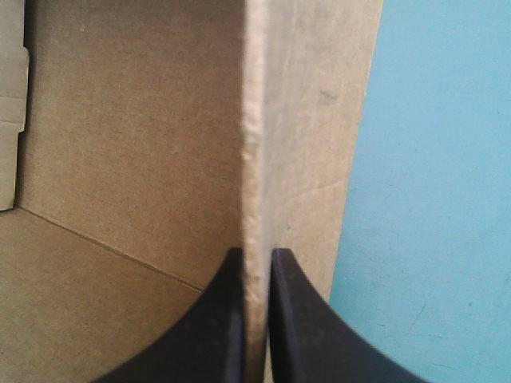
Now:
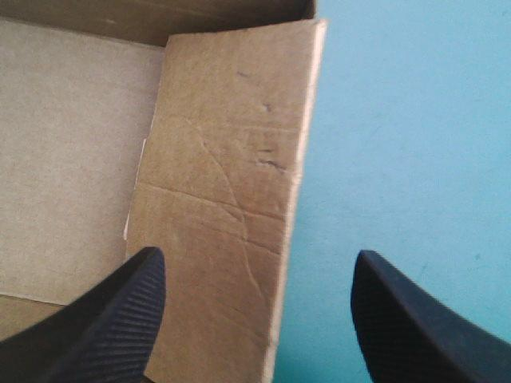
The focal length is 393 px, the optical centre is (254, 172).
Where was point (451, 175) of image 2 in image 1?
[462, 236]
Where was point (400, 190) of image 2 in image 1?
[420, 243]
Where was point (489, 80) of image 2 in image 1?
[494, 167]
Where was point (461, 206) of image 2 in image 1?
[471, 262]
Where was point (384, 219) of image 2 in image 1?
[406, 264]
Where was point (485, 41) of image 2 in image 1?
[492, 139]
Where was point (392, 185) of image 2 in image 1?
[413, 239]
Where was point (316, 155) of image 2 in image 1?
[355, 209]
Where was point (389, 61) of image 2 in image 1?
[414, 148]
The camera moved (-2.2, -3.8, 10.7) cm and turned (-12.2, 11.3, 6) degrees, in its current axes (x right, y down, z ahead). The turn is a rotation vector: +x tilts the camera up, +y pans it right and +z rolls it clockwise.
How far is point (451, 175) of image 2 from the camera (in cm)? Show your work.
Same point in image 1: (462, 236)
Lens distortion: small
Corrected for the turn = (462, 236) rotated by (12.2, -11.3, -6) degrees = (371, 134)
Parallax in x = 371 - 451 = -80 px
Pixels from centre = 371 - 254 = 117 px
Depth = (focal length × move right - pixels from centre × move ahead) / parallax = (393 × (-2.2) - 117 × 10.7) / (-80) = (-864.6 - 1251.9) / (-80) = -2116.5 / (-80) = 26.5 cm
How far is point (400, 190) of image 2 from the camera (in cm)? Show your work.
Same point in image 1: (420, 243)
Lens distortion: small
Corrected for the turn = (420, 243) rotated by (12.2, -11.3, -6) degrees = (335, 144)
Parallax in x = 335 - 400 = -65 px
Pixels from centre = 335 - 254 = 81 px
Depth = (focal length × move right - pixels from centre × move ahead) / parallax = (393 × (-2.2) - 81 × 10.7) / (-65) = (-864.6 - 866.7) / (-65) = -1731.3 / (-65) = 26.6 cm
